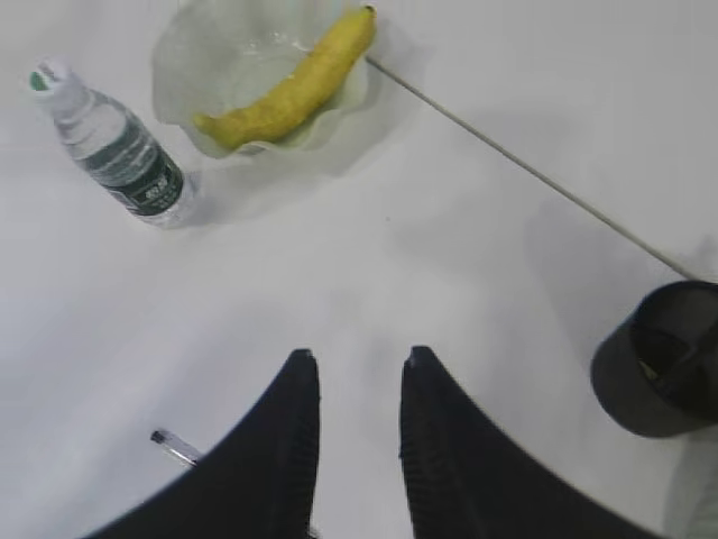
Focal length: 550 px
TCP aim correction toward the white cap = 7.5 inches left, 0.6 inches up.
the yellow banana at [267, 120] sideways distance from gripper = 2.9 inches left.
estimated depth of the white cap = 14.6 inches.
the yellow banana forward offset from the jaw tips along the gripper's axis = 16.5 inches.
